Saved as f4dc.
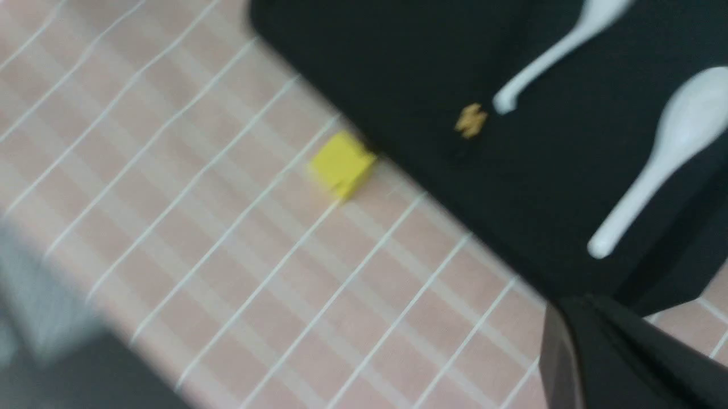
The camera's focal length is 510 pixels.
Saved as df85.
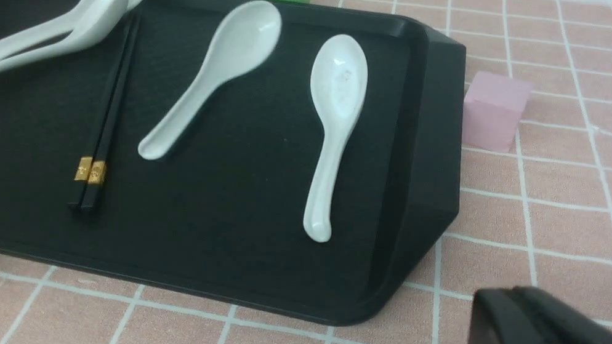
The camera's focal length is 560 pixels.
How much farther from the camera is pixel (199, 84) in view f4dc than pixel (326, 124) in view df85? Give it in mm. 69mm.
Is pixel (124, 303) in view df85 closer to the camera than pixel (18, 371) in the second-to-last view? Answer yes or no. Yes.
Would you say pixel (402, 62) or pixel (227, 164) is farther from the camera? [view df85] Pixel (402, 62).
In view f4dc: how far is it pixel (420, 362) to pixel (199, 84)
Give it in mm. 282mm.
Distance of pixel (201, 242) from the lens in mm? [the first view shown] 403mm.
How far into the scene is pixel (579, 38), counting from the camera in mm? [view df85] 481mm.
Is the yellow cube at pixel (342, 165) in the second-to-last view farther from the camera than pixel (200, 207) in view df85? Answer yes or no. Yes.
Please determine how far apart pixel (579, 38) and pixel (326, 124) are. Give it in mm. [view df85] 260mm.
